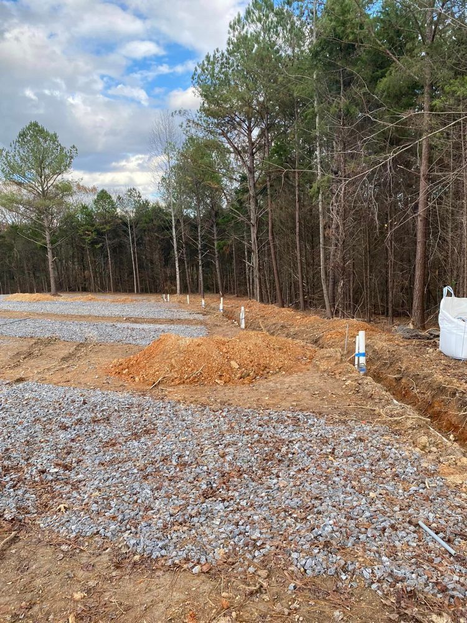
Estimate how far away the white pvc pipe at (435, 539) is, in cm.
258.6
